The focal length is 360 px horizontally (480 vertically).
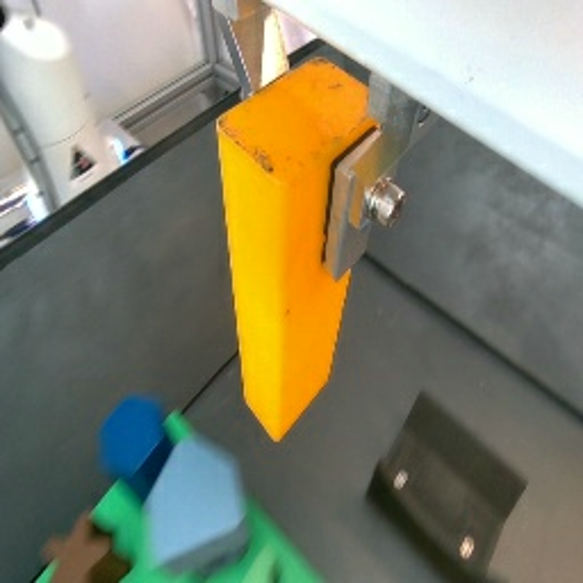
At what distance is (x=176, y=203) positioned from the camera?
1.439 feet

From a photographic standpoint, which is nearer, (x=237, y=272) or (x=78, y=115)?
(x=237, y=272)

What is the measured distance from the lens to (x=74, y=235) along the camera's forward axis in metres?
0.380

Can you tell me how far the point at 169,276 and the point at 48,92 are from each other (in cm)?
24.2

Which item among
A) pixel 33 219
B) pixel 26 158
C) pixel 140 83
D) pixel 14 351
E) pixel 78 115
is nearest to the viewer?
pixel 14 351

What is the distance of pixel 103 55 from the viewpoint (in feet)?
2.702

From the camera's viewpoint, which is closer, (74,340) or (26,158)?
(74,340)

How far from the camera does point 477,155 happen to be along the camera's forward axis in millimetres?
481

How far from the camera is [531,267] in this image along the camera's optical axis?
44.4cm

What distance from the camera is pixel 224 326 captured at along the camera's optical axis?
468mm

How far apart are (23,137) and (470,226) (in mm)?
594

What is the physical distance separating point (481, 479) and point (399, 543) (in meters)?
0.102

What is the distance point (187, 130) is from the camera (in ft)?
1.488

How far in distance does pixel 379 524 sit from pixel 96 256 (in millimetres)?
375

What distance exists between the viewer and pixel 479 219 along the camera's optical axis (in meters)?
0.476

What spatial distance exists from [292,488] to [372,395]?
13.2 cm

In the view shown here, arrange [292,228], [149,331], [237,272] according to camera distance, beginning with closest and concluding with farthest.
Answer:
1. [292,228]
2. [237,272]
3. [149,331]

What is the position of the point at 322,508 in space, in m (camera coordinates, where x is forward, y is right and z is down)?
(0.383, 0.041, 0.174)

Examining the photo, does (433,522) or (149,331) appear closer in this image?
(433,522)

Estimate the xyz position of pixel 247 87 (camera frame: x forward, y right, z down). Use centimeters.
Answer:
(12.8, -1.4, -5.6)

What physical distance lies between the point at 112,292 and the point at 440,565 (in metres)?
0.397

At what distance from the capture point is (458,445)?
1.269 ft

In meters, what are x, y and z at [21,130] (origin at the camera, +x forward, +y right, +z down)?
(0.452, -0.337, -0.157)
